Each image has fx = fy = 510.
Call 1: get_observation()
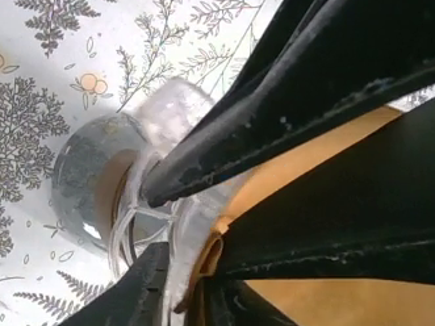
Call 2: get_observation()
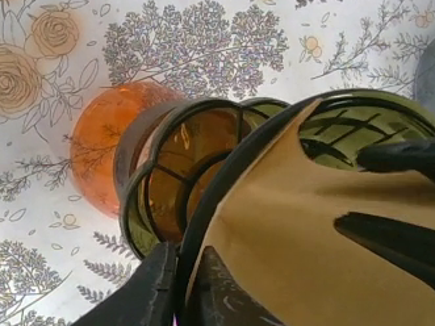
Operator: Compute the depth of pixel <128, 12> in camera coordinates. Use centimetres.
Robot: 32.2 centimetres.
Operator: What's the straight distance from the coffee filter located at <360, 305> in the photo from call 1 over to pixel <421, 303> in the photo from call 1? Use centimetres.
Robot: 1.8 centimetres.
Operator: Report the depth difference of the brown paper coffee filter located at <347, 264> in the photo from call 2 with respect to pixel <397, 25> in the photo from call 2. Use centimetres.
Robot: -26.4 centimetres.
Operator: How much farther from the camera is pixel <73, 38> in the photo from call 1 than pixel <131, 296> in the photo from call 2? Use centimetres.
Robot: 20.1 centimetres.
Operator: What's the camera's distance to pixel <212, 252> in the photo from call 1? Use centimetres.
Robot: 11.7 centimetres.
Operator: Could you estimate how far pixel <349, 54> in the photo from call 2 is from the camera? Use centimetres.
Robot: 39.8 centimetres.
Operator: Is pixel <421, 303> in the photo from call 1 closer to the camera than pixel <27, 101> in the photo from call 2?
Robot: Yep.
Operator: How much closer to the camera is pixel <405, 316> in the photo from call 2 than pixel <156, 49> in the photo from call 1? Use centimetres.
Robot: 17.2 centimetres.
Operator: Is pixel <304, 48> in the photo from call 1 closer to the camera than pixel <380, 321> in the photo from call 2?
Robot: Yep.
